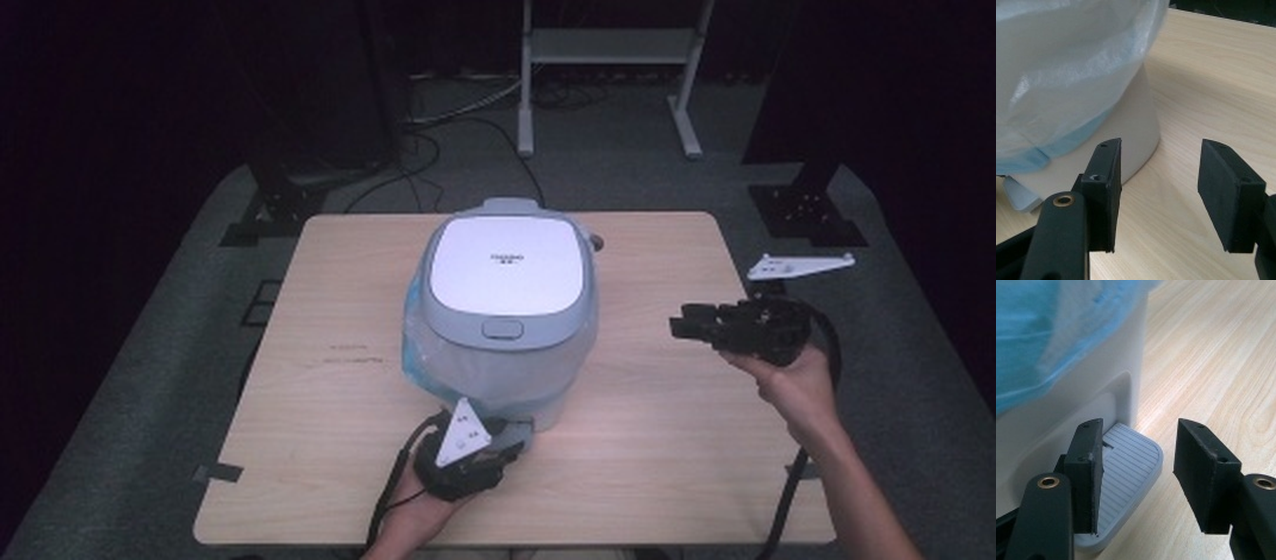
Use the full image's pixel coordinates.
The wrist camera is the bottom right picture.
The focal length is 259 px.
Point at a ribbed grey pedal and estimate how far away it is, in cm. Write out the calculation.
Position in the image: (1130, 459)
Edges: (1105, 547), (1138, 433)
Apparent span = sqrt((1138 - 1105)^2 + (547 - 433)^2) = 119 px
Actual span ≈ 6.2 cm
Depth = focal length * actual span / apparent span = 259 * 6.2 / 119 = 13.5 cm
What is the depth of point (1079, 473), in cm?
7.2
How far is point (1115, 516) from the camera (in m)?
0.12
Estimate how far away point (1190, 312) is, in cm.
30.5
